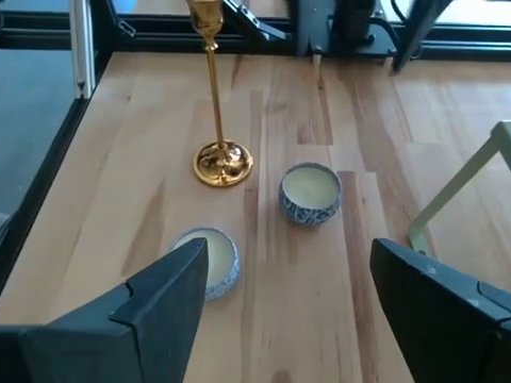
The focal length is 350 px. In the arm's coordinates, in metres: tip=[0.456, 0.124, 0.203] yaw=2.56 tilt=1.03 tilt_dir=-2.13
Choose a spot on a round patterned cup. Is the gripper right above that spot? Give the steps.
Round patterned cup: pixel (310, 193)
Going straight down, the gripper lands at: (285, 378)
Offset right in the picture: about 0.028 m
Offset up in the picture: about 0.155 m
Picture right, in the arm's axes = (cos(yaw), sin(yaw)) = (cos(2.56), sin(2.56)) = (-0.836, 0.549)
Picture up, in the arm's axes = (-sin(yaw), cos(yaw)) = (-0.549, -0.836)
Move = offset right * picture right + offset up * picture up = 0.028 * (-0.836, 0.549) + 0.155 * (-0.549, -0.836) = (-0.109, -0.114) m
New position = tip + move = (0.456, 0.124) + (-0.109, -0.114) = (0.347, 0.010) m
Distance to move = sqrt((-0.109)^2 + (-0.114)^2) = 0.158 m
Lined up (within 0.02 m)? 0.158 >= 0.02, so no
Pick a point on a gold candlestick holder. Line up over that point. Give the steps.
Gold candlestick holder: pixel (221, 161)
Going straight down, the gripper lands at: (285, 378)
Offset right in the picture: about -0.064 m
Offset up in the picture: about 0.210 m
Picture right, in the arm's axes = (cos(yaw), sin(yaw)) = (cos(2.56), sin(2.56)) = (-0.836, 0.549)
Picture up, in the arm's axes = (-sin(yaw), cos(yaw)) = (-0.549, -0.836)
Move = offset right * picture right + offset up * picture up = -0.064 * (-0.836, 0.549) + 0.210 * (-0.549, -0.836) = (-0.062, -0.211) m
New position = tip + move = (0.456, 0.124) + (-0.062, -0.211) = (0.394, -0.087) m
Distance to move = sqrt((-0.062)^2 + (-0.211)^2) = 0.220 m
Lined up before the move (within 0.02 m)? 0.220 >= 0.02, so no
